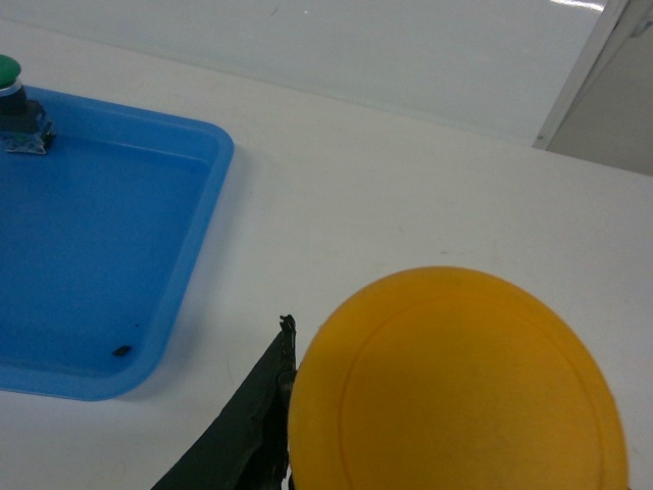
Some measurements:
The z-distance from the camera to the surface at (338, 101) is 49.4 cm.
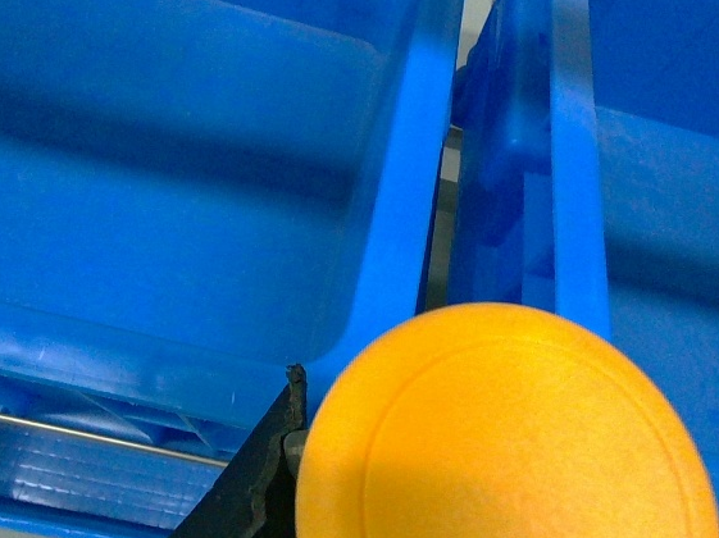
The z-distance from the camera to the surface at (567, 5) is 19.9 cm.
